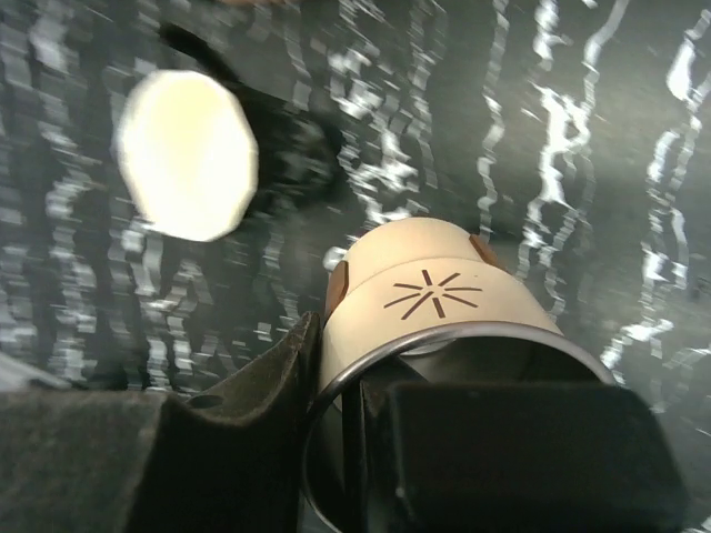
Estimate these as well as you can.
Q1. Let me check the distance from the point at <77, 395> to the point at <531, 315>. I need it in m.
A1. 0.096 metres

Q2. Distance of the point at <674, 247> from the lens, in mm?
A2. 236 millimetres

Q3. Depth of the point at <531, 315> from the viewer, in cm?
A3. 10.5 centimetres

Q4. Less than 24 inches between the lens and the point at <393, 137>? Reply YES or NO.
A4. YES

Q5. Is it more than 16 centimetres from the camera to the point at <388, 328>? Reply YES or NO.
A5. NO

